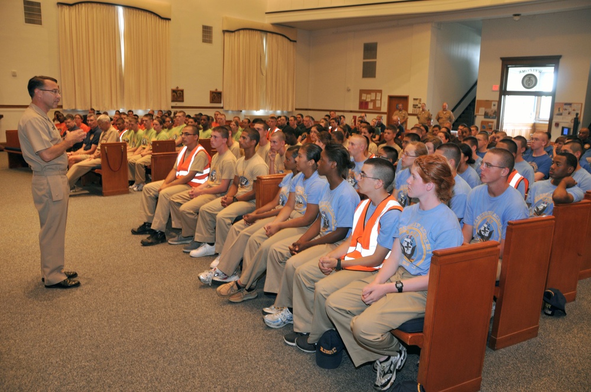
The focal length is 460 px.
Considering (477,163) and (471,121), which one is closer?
(477,163)

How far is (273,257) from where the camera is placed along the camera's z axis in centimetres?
355

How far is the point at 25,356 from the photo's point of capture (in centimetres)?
288

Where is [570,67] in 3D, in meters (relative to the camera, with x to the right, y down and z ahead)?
(7.63, -3.59, 12.91)

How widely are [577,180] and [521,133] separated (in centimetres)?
1106

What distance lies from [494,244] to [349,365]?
1150 millimetres

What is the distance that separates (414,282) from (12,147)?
9798mm

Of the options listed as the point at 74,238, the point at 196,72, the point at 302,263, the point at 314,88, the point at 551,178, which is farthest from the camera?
the point at 314,88

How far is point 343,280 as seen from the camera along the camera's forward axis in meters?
2.93

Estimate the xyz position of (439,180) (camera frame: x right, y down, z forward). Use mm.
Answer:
(787, -86, 2543)

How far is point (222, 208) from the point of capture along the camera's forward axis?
4.79 meters

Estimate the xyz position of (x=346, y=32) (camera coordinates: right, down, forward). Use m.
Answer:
(1.89, -6.06, 17.19)

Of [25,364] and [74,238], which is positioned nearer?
[25,364]

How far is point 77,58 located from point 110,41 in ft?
3.65

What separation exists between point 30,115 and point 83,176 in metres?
5.00

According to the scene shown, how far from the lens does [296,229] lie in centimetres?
385

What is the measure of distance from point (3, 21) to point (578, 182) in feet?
43.1

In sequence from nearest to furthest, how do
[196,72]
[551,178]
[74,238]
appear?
1. [551,178]
2. [74,238]
3. [196,72]

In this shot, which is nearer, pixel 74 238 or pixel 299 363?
pixel 299 363

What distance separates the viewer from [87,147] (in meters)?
8.41

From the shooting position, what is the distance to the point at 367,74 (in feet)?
55.1

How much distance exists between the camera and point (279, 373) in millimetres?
2770

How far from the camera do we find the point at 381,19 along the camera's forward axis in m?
15.6
